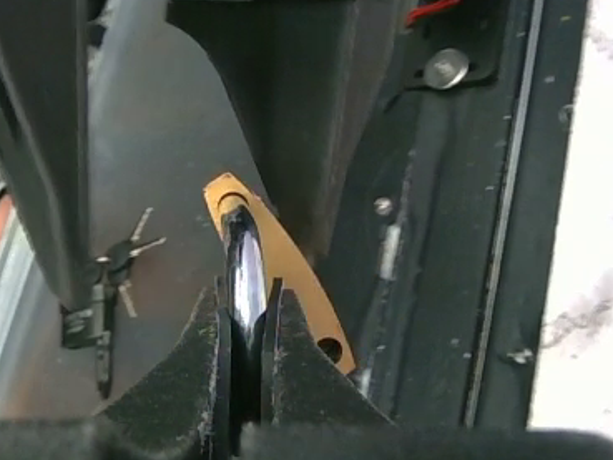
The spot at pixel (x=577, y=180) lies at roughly 368 mm from the camera.
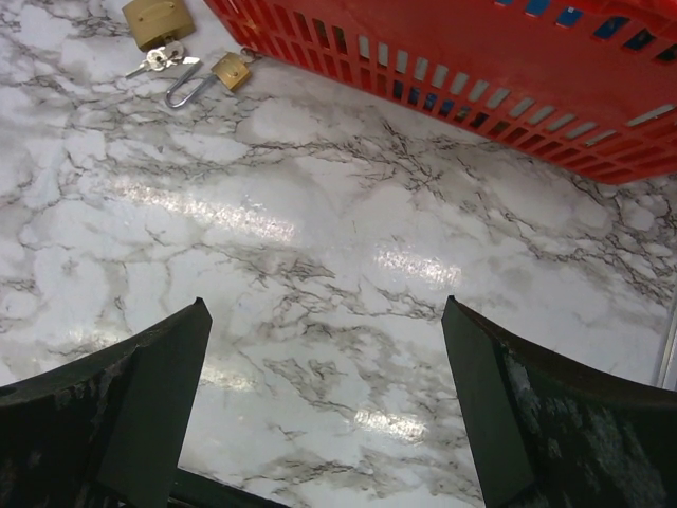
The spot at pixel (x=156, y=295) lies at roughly 386 mm from the camera.
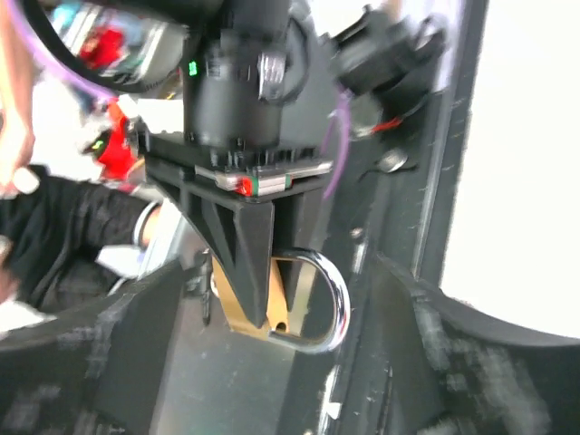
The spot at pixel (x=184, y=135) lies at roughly 199 mm from the camera.
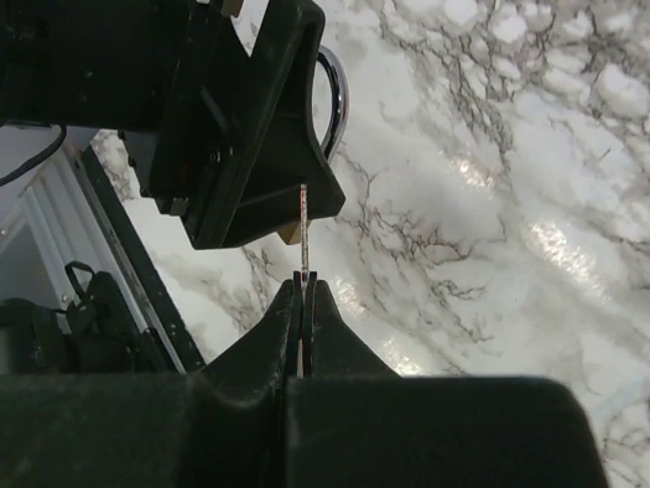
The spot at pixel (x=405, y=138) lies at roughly 367 mm from the camera.
